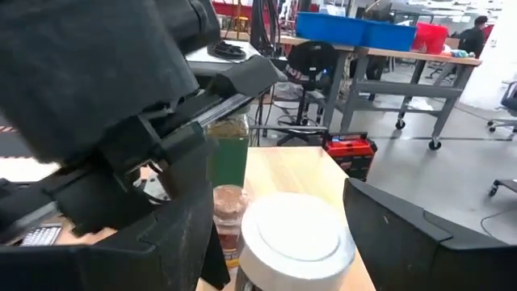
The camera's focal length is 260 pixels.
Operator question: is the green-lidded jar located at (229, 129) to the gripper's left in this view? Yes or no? yes
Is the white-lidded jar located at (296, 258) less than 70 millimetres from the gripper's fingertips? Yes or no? yes
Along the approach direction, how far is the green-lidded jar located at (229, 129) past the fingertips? 6 inches
